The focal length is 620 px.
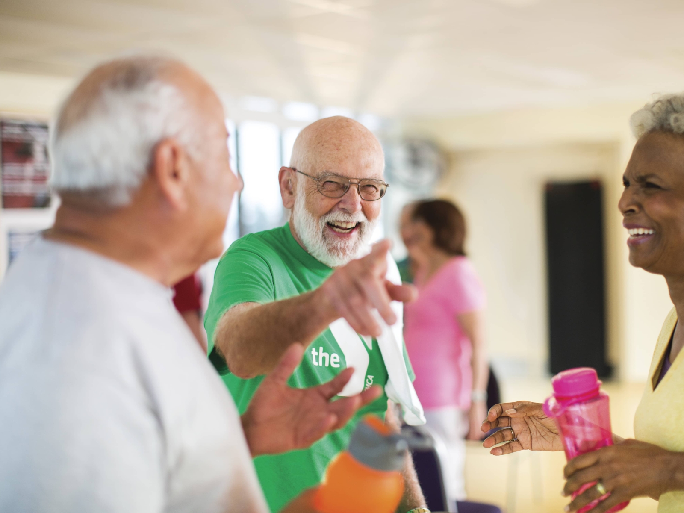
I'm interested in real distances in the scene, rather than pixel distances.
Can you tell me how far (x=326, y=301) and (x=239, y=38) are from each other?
347 centimetres

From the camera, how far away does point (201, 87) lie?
2.76 ft

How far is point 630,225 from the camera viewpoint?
4.46 ft

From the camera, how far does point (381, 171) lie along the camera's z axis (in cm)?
168

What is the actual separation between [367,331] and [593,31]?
394cm

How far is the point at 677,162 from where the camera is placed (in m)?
1.28

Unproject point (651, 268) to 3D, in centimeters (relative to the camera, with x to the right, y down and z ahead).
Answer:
(68, 3, 135)

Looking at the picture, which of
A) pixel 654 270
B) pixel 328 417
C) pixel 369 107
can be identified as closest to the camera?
pixel 328 417

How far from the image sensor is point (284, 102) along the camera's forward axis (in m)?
6.41

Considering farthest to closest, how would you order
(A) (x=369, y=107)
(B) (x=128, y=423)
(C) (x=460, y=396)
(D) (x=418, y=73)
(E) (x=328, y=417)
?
1. (A) (x=369, y=107)
2. (D) (x=418, y=73)
3. (C) (x=460, y=396)
4. (E) (x=328, y=417)
5. (B) (x=128, y=423)

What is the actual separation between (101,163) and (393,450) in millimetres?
520

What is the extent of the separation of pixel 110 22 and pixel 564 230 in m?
5.95

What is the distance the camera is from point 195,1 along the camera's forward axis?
10.7ft

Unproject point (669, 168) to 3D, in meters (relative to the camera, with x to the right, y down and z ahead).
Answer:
(0.69, -0.19, 1.29)

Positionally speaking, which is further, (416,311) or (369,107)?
(369,107)

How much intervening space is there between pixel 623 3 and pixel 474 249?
5.09 m

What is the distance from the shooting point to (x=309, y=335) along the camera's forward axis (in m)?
1.02

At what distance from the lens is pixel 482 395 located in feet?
11.6

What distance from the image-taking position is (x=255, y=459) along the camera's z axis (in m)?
1.45

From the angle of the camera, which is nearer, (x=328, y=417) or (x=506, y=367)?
(x=328, y=417)

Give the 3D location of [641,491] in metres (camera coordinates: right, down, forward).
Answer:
(0.52, 0.40, 1.05)

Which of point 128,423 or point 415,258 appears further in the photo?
point 415,258

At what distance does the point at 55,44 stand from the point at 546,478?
4.60 metres
